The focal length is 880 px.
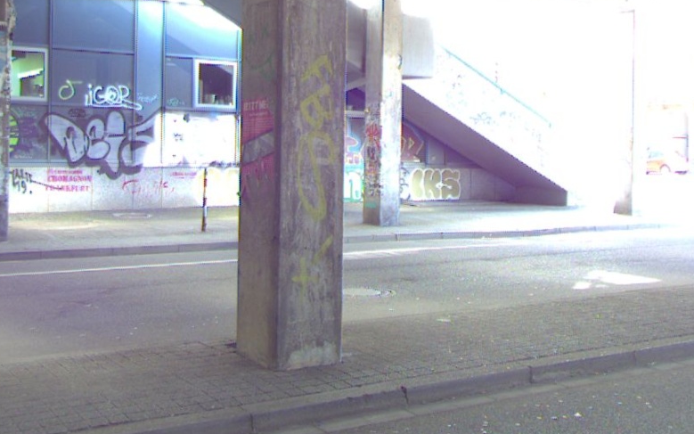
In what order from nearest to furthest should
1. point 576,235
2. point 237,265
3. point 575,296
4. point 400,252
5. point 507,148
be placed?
1. point 237,265
2. point 575,296
3. point 400,252
4. point 576,235
5. point 507,148

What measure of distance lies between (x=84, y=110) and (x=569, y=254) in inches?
373

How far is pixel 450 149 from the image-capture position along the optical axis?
21.8m

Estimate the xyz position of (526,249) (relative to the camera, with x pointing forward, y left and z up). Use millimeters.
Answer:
(12390, -2459, -414)

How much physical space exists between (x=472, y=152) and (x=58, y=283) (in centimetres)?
1471

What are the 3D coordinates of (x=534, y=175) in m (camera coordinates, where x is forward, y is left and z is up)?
(21.97, -4.57, 1.01)

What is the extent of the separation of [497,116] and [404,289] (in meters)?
12.2

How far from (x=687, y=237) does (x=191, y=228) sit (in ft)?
25.5

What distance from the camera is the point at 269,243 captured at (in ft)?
17.1

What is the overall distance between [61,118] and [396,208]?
6.77 metres

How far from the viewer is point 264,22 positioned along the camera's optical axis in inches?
204

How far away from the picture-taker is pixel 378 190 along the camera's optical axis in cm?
1605

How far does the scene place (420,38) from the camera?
17116mm

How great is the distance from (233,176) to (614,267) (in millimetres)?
6534

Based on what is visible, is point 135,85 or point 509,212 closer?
point 135,85

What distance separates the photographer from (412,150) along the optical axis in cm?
2128

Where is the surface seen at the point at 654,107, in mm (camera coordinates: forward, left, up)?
(56415, -19199, 6710)

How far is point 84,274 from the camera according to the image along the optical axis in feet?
30.6

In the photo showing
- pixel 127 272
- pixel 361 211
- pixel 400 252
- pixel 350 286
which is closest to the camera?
pixel 350 286

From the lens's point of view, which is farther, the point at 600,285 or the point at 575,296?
the point at 600,285

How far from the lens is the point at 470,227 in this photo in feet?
52.6

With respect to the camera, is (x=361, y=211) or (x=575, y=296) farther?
(x=361, y=211)

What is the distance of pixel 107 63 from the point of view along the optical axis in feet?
54.4
